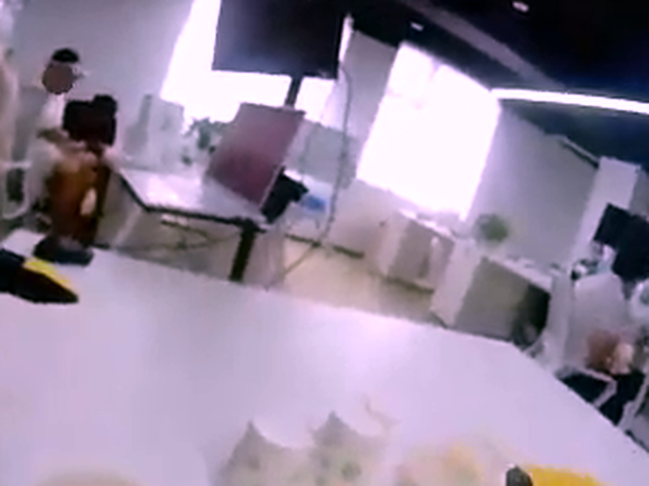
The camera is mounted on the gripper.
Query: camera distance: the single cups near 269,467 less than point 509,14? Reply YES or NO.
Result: YES
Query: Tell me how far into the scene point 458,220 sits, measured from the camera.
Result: It's 5.78 m away.
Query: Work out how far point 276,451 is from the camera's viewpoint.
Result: About 0.31 m.
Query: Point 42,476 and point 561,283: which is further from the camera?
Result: That's point 561,283.
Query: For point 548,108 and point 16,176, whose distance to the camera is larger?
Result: My answer is point 548,108.
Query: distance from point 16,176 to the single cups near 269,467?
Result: I'd say 1.77 m.
